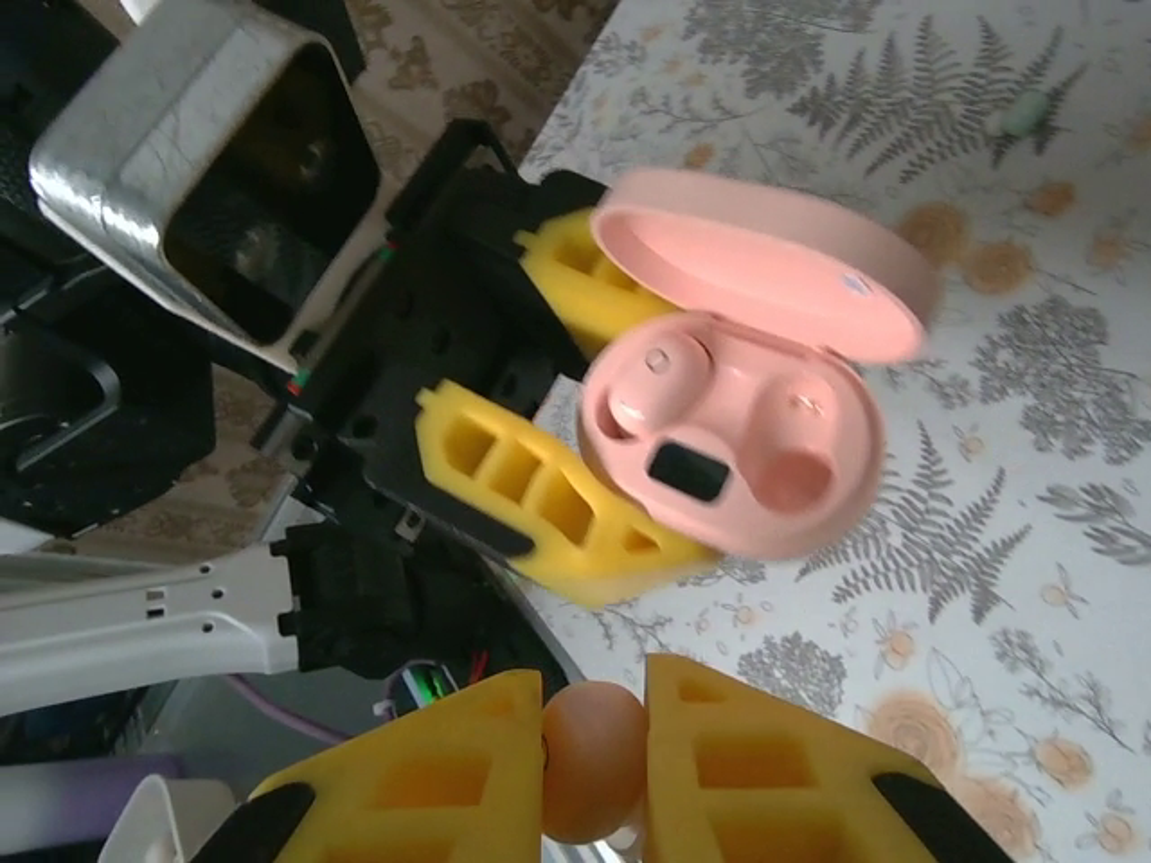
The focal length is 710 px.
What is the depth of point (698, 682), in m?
0.083
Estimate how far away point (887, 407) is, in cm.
36.2
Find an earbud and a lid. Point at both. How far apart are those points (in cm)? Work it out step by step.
Earbud: pixel (669, 378), depth ≈ 12.9 cm
Lid: pixel (833, 261), depth ≈ 9.4 cm
Difference in the image plane ≈ 2.2 cm
Depth difference = 12.9 - 9.4 = 3.5 cm
Total distance = √(difference in the image plane² + depth difference²) = √(2.2² + 3.5²) = 4.1 cm
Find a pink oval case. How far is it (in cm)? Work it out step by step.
Pixel: (729, 414)
Edges: (678, 528), (787, 191)
Span in pixels = √((787 - 678)² + (528 - 191)²) = 354 px
Actual span ≈ 5.9 cm
Depth = focal length · actual span / span in pixels = 710 · 5.9 / 354 = 11.8 cm
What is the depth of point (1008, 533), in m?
0.314
